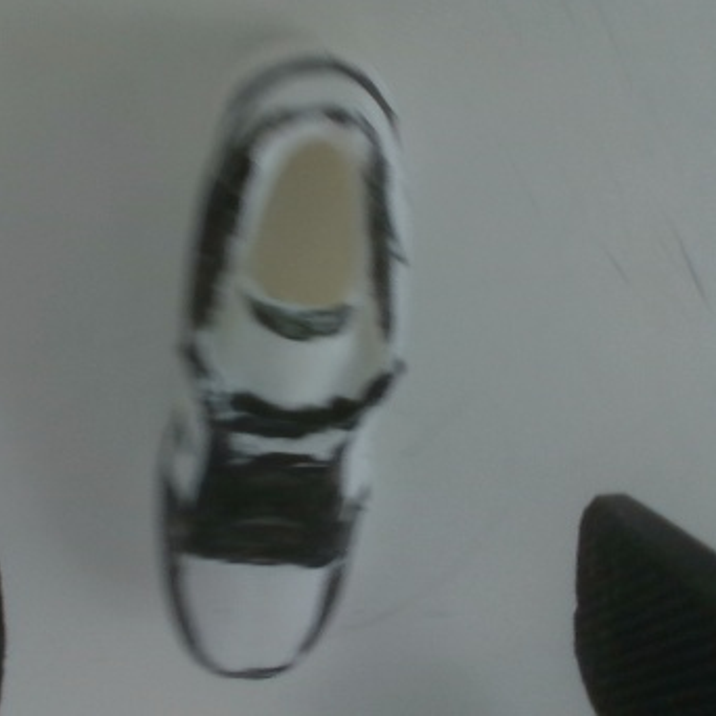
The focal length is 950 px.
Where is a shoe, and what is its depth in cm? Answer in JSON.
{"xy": [289, 338], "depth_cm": 21.4}
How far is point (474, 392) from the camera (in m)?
0.257
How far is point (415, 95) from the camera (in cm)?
24.0
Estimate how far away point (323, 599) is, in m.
0.252
